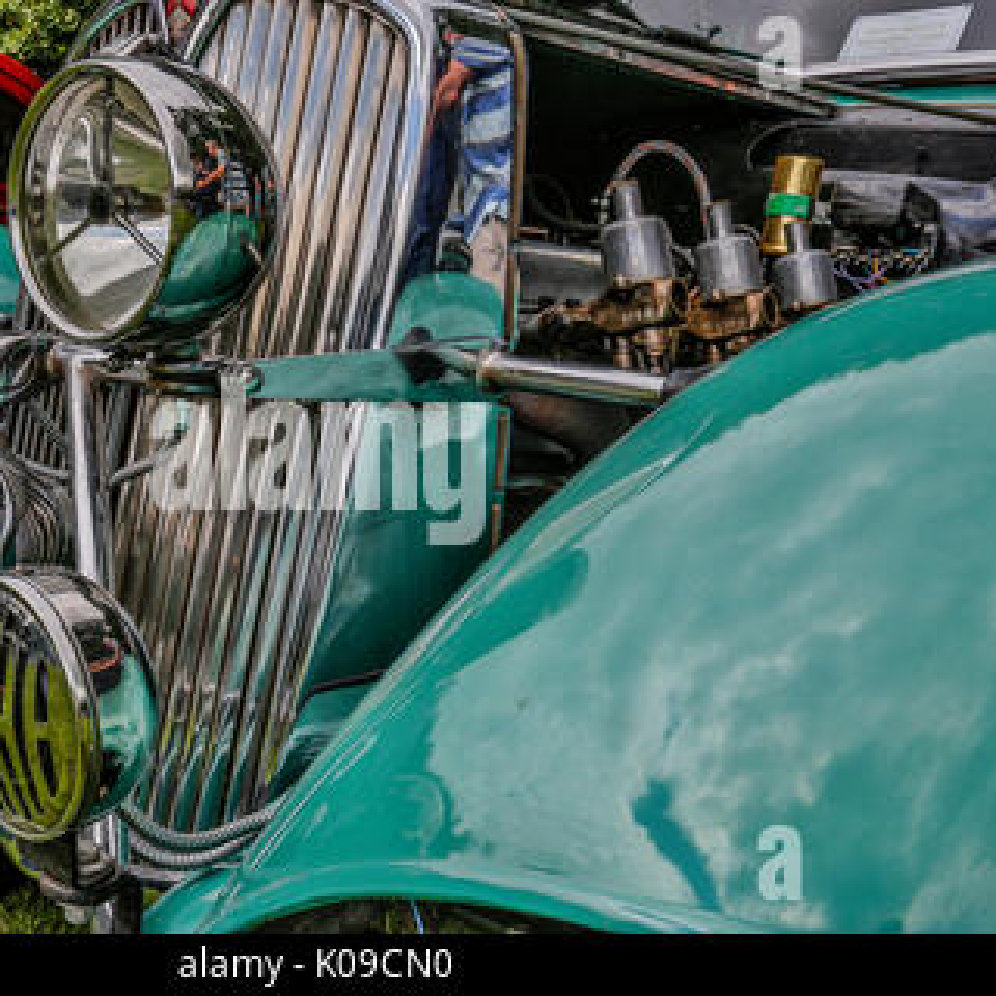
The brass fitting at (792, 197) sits 194 centimetres from the camera.
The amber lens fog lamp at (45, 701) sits 154 centimetres from the camera.
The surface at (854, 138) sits 223 centimetres from the camera.
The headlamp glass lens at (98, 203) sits 160 centimetres from the camera.
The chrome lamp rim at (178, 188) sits 153 centimetres from the camera.
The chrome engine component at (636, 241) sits 173 centimetres from the camera.
